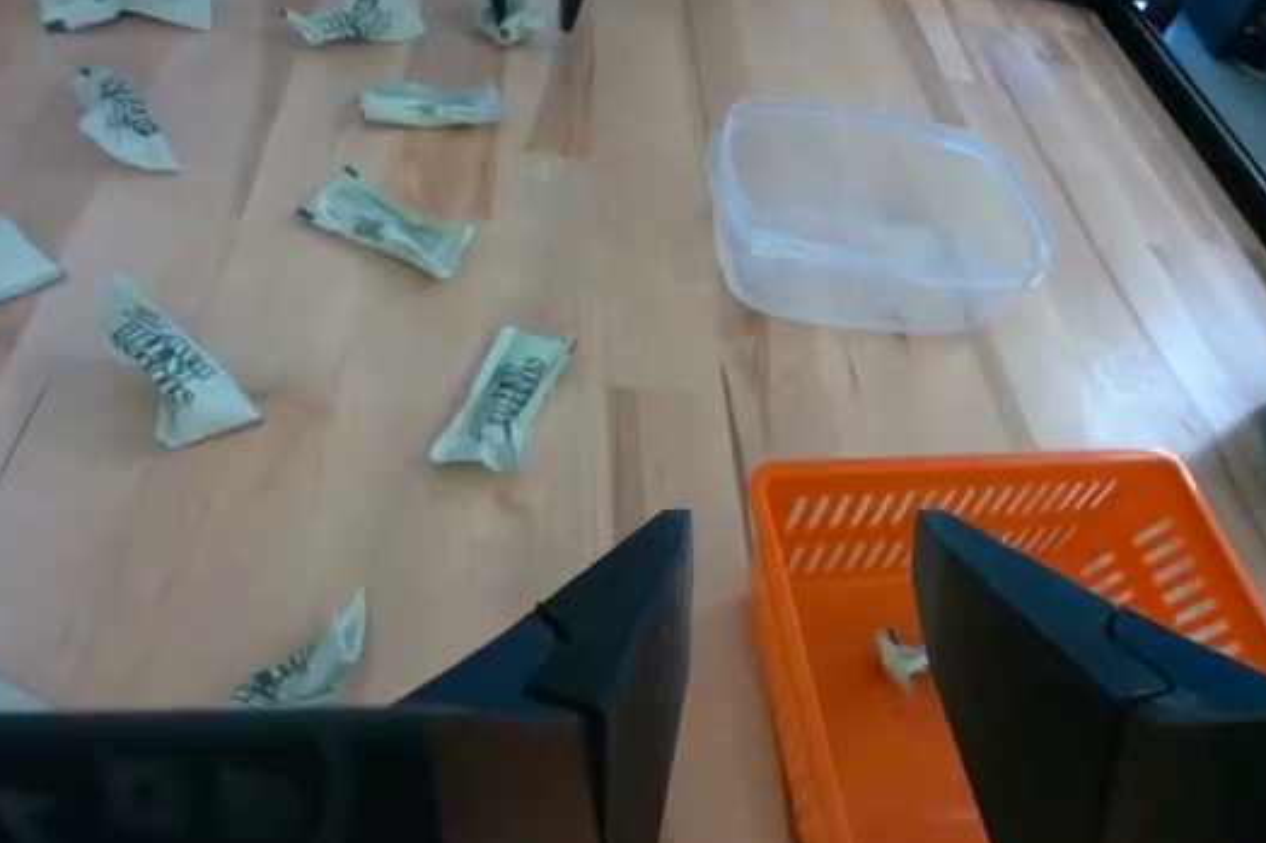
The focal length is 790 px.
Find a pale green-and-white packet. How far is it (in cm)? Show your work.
Pixel: (206, 407)
Endpoints: (109, 312), (217, 433)
Size in the image = √((217 - 109)² + (433 - 312)²) = 162 px
Real size ≈ 4.7 cm
Distance from the camera = focal length · real size / size in the image = 790 · 4.7 / 162 = 22.9 cm
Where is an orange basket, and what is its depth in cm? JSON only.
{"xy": [1102, 510], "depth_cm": 26.9}
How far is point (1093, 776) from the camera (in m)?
0.067
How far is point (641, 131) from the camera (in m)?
0.377
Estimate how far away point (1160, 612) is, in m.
0.257
